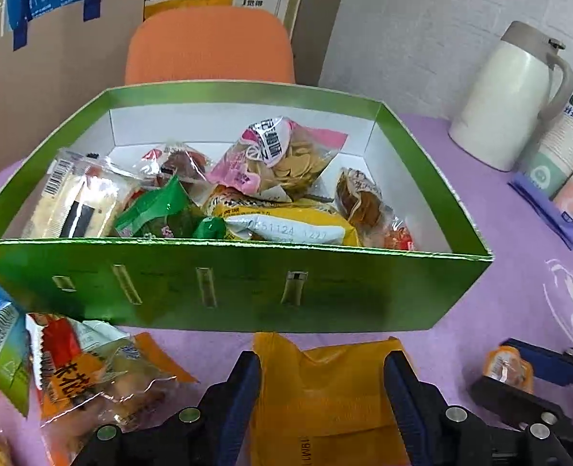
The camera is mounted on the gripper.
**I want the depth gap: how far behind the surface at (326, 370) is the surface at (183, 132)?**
Roughly 0.148 m.

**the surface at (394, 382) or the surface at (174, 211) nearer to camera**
The surface at (394, 382).

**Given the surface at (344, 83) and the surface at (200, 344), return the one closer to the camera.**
The surface at (200, 344).

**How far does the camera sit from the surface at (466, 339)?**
Roughly 0.159 m.

